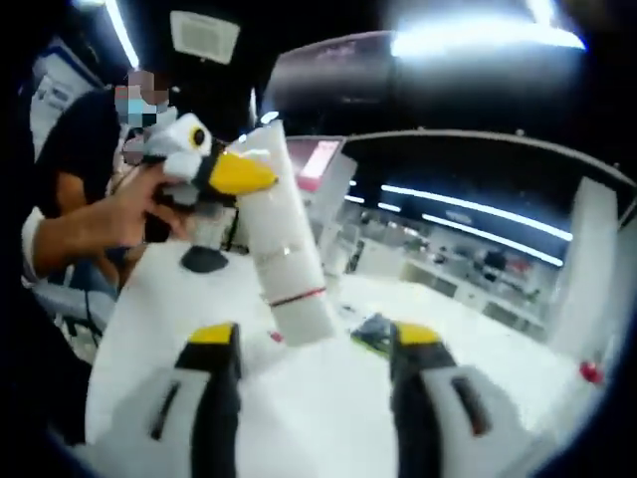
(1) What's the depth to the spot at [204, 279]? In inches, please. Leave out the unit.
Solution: 11.8
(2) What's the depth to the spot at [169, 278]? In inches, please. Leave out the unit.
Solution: 9.9
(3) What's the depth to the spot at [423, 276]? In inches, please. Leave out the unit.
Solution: 108.3
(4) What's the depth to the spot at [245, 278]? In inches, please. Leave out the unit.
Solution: 14.7
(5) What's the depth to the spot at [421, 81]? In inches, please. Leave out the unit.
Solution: 68.0
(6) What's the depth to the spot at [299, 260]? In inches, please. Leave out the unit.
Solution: 5.6
